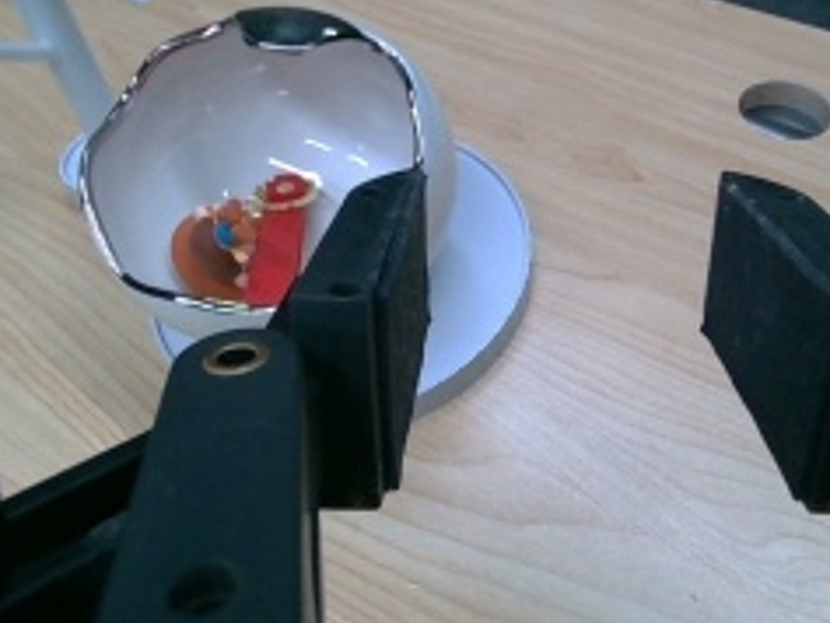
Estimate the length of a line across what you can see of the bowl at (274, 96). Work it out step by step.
Physical size: about 13.0 cm
Opposite edges: (91, 231), (433, 96)
Size in the image = sqrt((433 - 91)^2 + (231 - 96)^2) = 368 px
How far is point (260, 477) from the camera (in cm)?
5.6
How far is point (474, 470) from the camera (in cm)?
28.1
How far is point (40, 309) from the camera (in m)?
0.341
